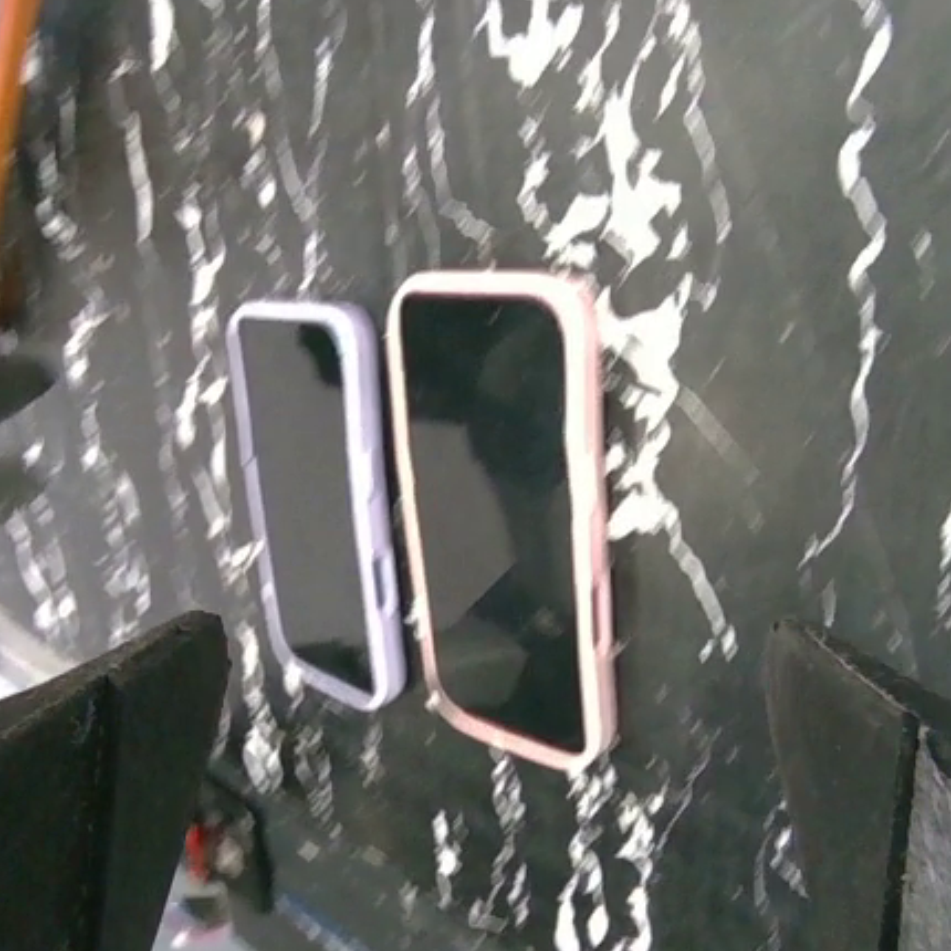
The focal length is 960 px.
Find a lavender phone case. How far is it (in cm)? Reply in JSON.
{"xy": [341, 319], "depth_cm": 32.3}
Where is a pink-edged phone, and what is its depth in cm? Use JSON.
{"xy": [489, 337], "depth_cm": 27.7}
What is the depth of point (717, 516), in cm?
25.5
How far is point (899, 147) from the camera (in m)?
0.199
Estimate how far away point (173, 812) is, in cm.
12.8
